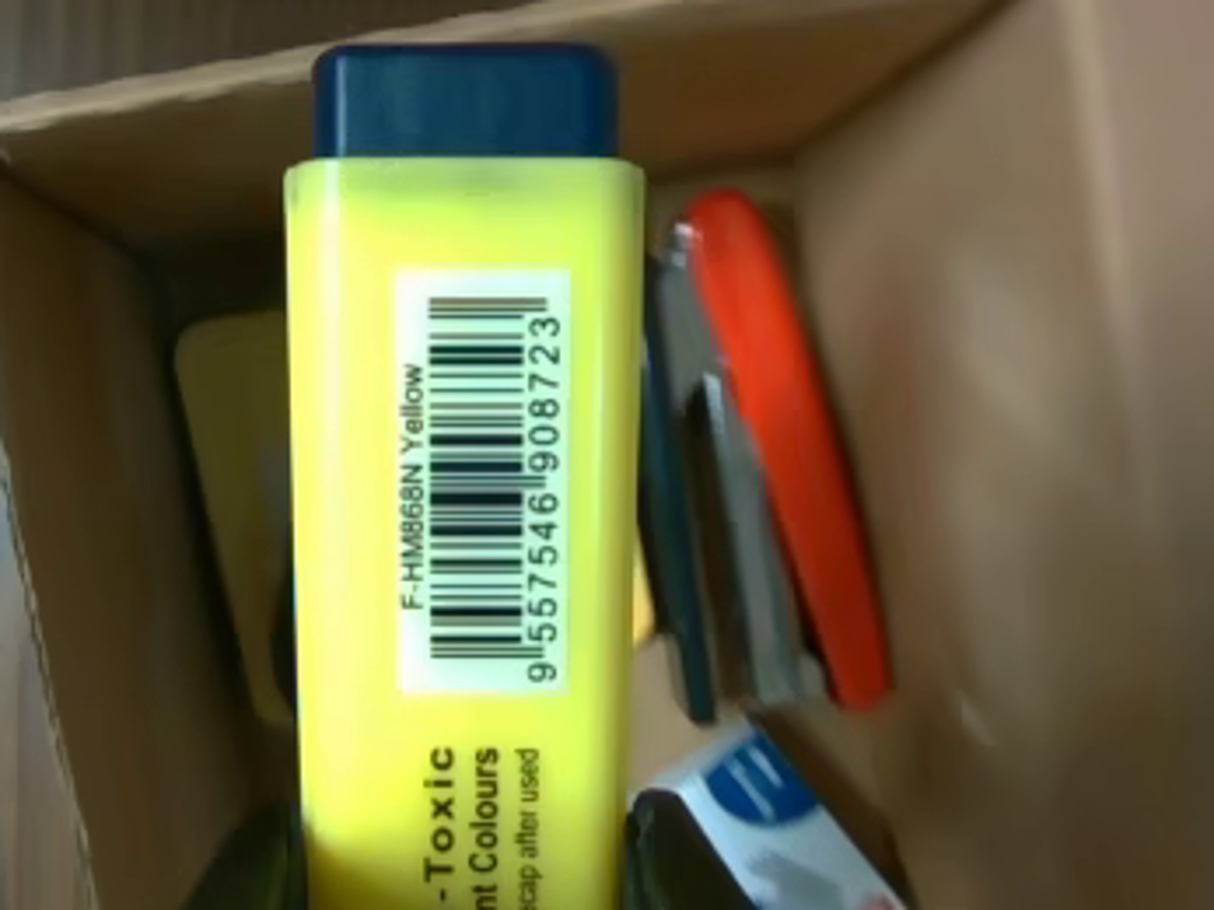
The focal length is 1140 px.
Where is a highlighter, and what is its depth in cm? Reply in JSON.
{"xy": [463, 201], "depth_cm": 7.2}
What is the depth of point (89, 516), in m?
0.162
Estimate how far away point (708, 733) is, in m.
0.234
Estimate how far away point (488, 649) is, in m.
0.077
